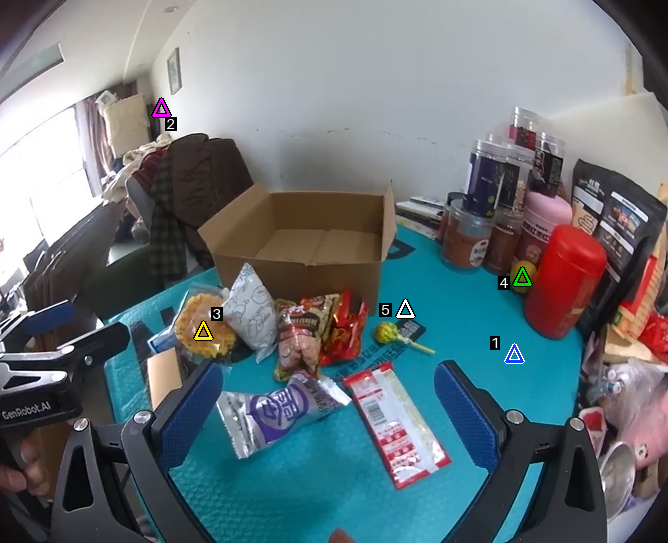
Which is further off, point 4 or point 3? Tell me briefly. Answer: point 4
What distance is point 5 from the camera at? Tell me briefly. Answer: Maybe 349 mm.
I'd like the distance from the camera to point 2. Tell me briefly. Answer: It's roughly 1646 mm from the lens.
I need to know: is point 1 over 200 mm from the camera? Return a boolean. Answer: True
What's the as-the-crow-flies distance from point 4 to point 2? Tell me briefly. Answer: roughly 2917 mm
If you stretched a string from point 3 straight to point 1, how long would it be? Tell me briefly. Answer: Looks like 397 mm.
